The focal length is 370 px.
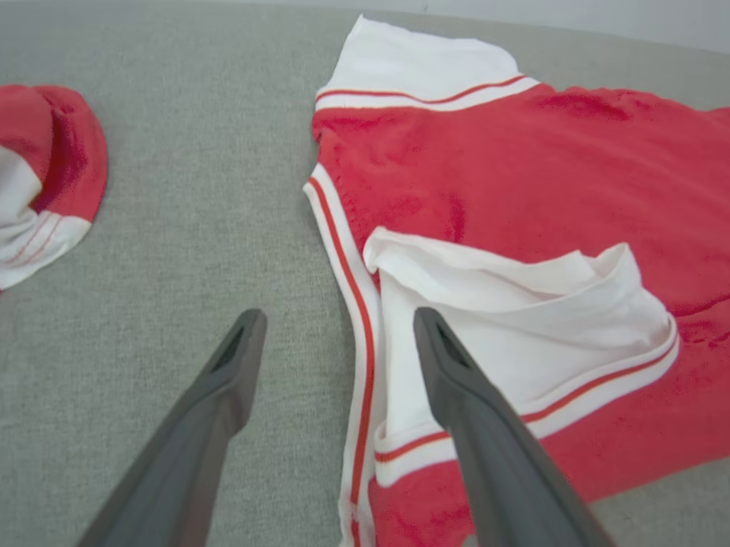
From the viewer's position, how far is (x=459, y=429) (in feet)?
0.255

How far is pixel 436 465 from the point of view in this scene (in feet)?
0.440

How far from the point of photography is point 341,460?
140 millimetres

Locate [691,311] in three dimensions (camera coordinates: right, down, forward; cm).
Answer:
(16.3, 1.9, 20.1)

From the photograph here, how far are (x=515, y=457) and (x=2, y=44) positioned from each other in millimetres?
367

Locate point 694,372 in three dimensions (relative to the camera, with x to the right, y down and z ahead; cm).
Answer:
(15.0, 4.5, 18.4)

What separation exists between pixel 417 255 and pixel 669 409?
130 mm

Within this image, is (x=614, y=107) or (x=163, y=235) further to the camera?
(x=614, y=107)

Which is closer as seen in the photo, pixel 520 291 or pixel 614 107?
pixel 520 291

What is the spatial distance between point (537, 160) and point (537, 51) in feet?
0.562

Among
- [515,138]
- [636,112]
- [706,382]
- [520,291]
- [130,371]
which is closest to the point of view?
[130,371]

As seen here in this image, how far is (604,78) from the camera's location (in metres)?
0.325

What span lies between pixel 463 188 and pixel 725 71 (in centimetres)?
42.6

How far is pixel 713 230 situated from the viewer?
0.751ft

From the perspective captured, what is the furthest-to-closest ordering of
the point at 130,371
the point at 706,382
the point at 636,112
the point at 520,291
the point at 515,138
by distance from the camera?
1. the point at 636,112
2. the point at 515,138
3. the point at 706,382
4. the point at 520,291
5. the point at 130,371

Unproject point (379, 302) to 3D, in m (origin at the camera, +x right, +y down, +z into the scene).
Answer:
(0.005, 0.012, 0.160)

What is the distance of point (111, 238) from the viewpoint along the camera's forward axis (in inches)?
6.26

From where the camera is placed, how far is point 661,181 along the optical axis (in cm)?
23.9

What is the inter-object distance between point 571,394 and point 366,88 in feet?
0.666

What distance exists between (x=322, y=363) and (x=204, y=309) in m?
0.054

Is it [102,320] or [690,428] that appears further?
[690,428]

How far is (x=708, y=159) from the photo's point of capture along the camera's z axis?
262 mm

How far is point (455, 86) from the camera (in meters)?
0.262
